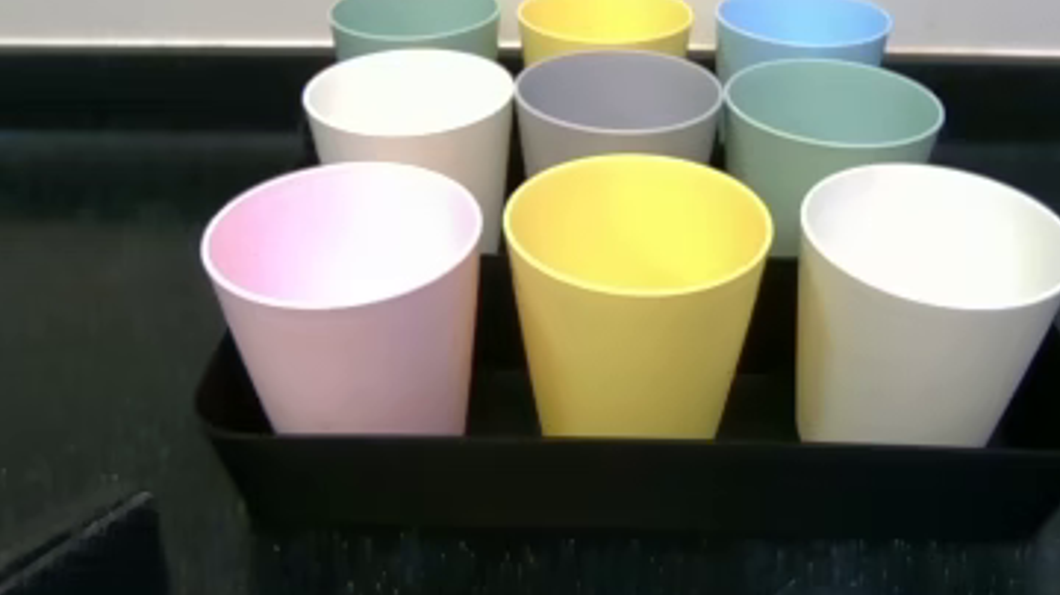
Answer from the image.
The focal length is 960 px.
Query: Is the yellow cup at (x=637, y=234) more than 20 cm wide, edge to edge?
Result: No.
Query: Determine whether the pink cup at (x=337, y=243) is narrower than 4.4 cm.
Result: No.
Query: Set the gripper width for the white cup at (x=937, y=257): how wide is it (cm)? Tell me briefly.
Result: roughly 6.6 cm
